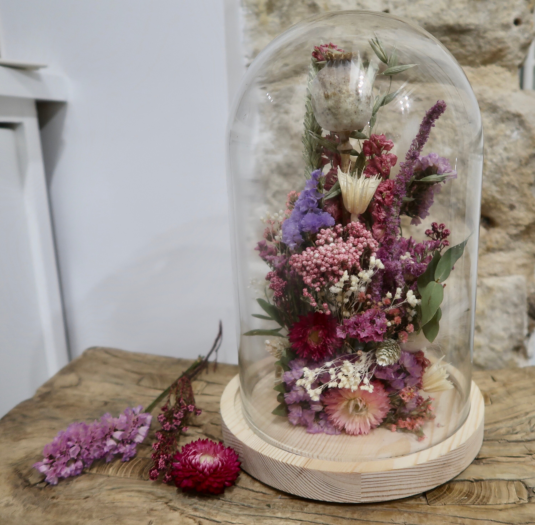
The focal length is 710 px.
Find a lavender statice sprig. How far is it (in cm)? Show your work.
Pixel: (409, 173)
Edges: (381, 257), (439, 100)
Span in pixels = sqrt((439 - 381)**2 + (257 - 100)**2) = 167 px
True span ~ 9.8 cm
Depth = focal length * true span / span in pixels = 710 * 9.8 / 167 = 41.7 cm
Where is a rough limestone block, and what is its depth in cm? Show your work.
Pixel: (500, 322)
Edges: (497, 367), (505, 276)
Span in pixels = sqrt((505 - 497)**2 + (367 - 276)**2) = 91 px
True span ~ 7.6 cm
Depth = focal length * true span / span in pixels = 710 * 7.6 / 91 = 59.3 cm
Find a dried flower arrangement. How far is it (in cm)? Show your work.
Pixel: (357, 263)
Edges: (353, 433), (369, 41)
Span in pixels = sqrt((369 - 353)**2 + (433 - 41)**2) = 392 px
True span ~ 23.5 cm
Depth = focal length * true span / span in pixels = 710 * 23.5 / 392 = 42.6 cm
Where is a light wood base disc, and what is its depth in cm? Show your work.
Pixel: (351, 471)
Edges: (227, 446), (468, 463)
Span in pixels = sqrt((468 - 227)**2 + (463 - 446)**2) = 242 px
True span ~ 14.2 cm
Depth = focal length * true span / span in pixels = 710 * 14.2 / 242 = 41.7 cm
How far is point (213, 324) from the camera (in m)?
0.642
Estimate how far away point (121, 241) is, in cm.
64.6
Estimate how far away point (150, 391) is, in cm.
55.3
